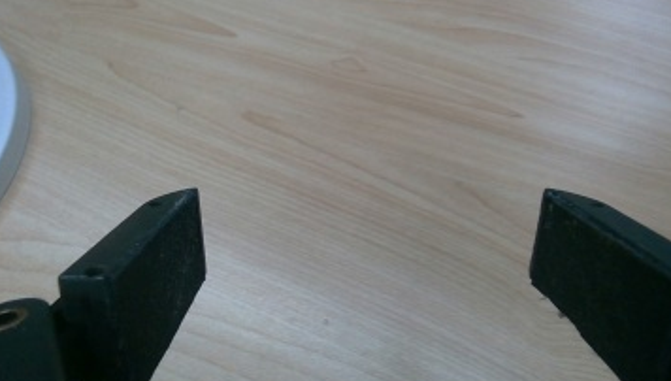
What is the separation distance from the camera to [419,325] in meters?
0.17

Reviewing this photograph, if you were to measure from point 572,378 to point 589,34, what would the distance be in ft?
0.70

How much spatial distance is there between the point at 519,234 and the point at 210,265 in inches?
5.59

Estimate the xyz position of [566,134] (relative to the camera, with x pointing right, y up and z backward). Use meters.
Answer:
(0.126, 0.030, -0.223)

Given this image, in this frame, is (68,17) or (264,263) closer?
(264,263)

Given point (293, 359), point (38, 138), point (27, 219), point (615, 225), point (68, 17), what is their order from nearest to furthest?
point (615, 225) → point (293, 359) → point (27, 219) → point (38, 138) → point (68, 17)

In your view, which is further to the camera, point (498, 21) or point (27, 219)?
point (498, 21)

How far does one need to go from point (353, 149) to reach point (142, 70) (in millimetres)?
132

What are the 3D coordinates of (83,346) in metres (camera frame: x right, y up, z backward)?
(-0.040, -0.025, -0.065)

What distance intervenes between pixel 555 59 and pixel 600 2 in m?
0.07

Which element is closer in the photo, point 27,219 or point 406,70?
point 27,219

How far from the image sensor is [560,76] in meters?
0.24

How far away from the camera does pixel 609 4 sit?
0.28m

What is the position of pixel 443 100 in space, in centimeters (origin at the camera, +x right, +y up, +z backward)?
(6.1, 5.1, -23.1)

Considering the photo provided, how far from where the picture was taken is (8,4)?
10.11 inches

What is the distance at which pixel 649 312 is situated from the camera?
68 millimetres

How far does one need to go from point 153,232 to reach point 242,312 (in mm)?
104

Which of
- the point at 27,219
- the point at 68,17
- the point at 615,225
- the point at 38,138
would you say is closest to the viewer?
the point at 615,225

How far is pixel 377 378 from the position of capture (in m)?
0.16

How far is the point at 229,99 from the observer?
0.739 feet

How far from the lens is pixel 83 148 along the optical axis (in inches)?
8.12

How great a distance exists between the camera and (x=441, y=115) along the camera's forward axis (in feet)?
0.74

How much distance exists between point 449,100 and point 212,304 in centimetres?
16.3
